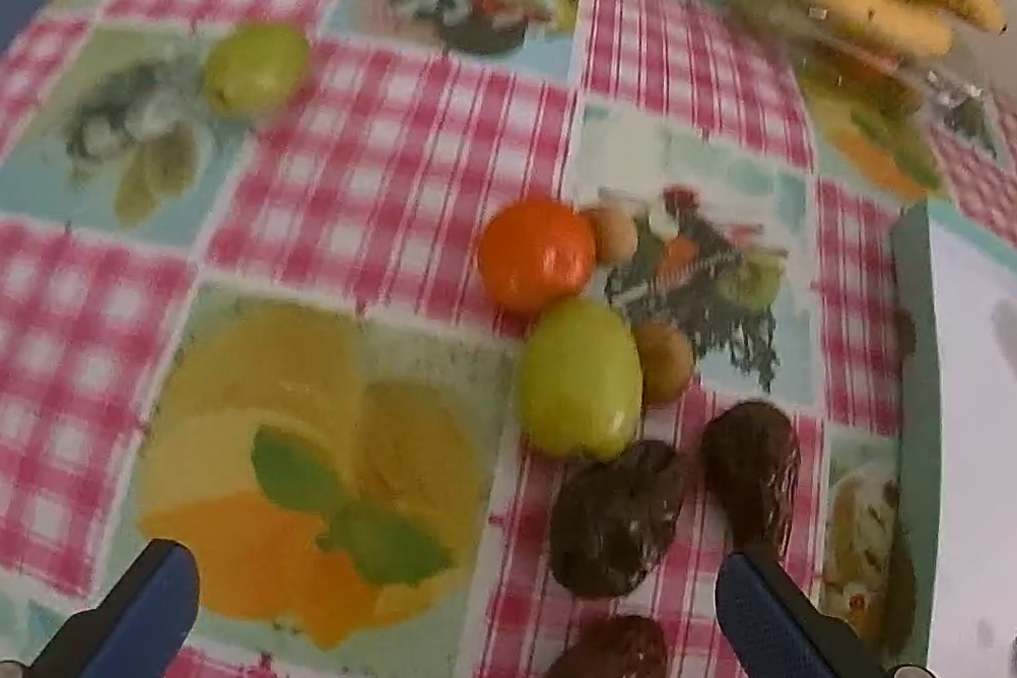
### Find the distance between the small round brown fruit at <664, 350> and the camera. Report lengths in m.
0.194 m or so.

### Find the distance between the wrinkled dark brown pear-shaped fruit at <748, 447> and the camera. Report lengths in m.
0.181 m or so.

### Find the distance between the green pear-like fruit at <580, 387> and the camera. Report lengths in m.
0.175 m or so.

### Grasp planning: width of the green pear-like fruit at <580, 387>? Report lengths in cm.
3.7 cm

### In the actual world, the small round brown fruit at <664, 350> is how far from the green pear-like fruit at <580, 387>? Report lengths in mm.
Around 39 mm.

